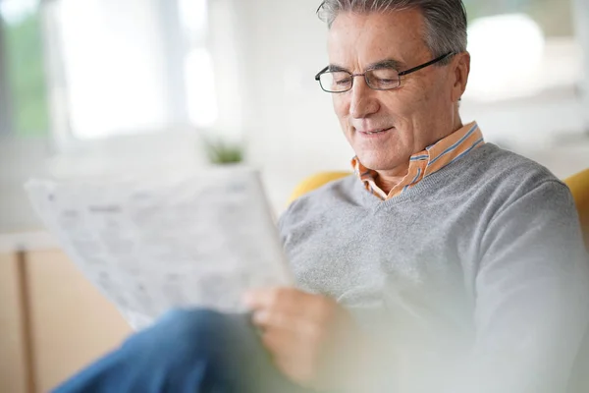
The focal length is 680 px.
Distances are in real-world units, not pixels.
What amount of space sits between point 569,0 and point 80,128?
6.66 ft

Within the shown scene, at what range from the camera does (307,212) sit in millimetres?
1394

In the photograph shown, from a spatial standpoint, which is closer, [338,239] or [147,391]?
[147,391]

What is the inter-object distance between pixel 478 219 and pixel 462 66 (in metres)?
0.34

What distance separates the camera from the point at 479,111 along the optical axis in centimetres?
218

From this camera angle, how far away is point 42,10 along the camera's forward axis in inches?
114

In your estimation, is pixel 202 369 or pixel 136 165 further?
pixel 136 165

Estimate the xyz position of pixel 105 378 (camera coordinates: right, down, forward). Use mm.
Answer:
(-206, 198, 745)

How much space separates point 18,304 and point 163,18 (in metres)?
1.44

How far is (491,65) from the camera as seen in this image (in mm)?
2135

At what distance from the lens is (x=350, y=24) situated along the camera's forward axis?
3.89 feet

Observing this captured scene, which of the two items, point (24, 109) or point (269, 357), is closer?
point (269, 357)

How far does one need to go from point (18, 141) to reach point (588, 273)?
254cm

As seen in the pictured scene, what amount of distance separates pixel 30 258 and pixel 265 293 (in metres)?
1.65

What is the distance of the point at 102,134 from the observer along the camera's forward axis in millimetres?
3035

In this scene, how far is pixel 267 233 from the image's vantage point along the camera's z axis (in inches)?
30.8

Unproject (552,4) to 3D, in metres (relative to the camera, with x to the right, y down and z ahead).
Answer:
(0.76, -0.57, 2.03)

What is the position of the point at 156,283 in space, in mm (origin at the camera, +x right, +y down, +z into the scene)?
(-173, 109, 860)

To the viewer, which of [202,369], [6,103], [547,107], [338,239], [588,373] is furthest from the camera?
[6,103]

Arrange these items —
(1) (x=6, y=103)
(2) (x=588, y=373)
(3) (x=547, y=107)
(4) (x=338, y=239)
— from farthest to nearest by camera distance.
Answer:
1. (1) (x=6, y=103)
2. (3) (x=547, y=107)
3. (4) (x=338, y=239)
4. (2) (x=588, y=373)

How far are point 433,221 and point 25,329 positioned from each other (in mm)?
1613

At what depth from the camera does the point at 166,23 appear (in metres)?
3.03

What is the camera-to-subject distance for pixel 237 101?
2943mm
